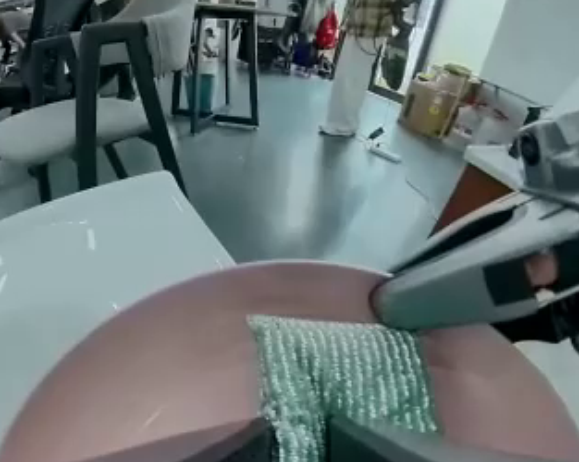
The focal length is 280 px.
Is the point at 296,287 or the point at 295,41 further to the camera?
the point at 295,41

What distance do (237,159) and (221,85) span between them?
37.85 inches

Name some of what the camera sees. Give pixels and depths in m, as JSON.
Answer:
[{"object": "plate", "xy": [117, 376], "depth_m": 0.103}]

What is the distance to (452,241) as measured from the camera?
138 millimetres

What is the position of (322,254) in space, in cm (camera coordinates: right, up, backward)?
(12.7, -8.7, -105.6)

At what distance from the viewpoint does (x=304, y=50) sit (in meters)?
4.299

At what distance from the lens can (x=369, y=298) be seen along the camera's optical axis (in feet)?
0.456

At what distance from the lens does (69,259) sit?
0.178 metres

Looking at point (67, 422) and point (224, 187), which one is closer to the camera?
point (67, 422)

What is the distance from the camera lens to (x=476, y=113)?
229.1 cm

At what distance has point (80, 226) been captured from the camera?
0.666 feet

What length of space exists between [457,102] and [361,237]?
7.163ft

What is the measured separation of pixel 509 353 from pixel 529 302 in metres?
0.046

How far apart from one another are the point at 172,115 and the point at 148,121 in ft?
5.437

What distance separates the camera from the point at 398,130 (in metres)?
2.519

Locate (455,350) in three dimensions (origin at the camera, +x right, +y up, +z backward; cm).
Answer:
(8.6, -5.9, -12.0)

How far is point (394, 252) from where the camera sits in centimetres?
112.6
